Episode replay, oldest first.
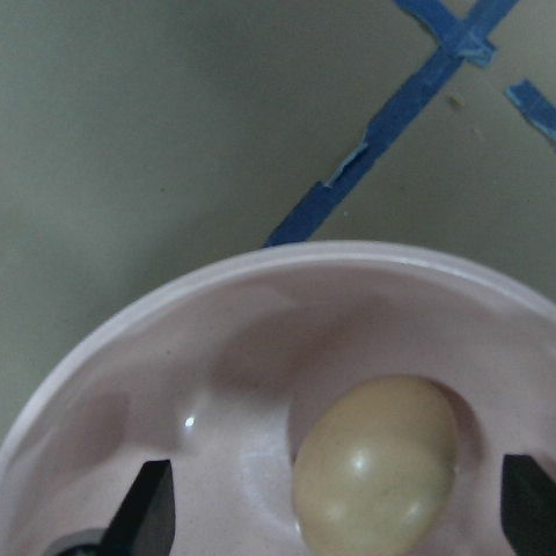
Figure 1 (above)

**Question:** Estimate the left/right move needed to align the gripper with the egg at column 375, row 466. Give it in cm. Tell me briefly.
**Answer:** Probably 1.1 centimetres right.

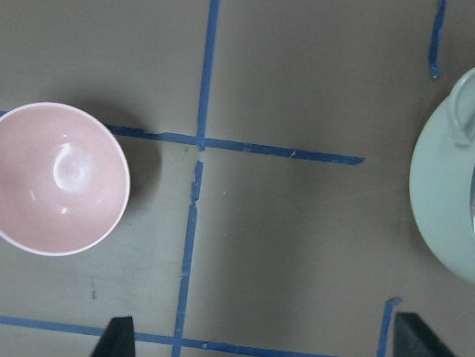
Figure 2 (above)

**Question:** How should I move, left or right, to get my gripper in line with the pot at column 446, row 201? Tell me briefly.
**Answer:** Going by the photo, right.

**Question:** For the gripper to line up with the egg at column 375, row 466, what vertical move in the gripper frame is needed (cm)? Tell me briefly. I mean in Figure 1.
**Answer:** 0.7 centimetres up in the wrist view.

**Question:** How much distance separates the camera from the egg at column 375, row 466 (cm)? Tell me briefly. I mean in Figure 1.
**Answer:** About 14.9 centimetres.

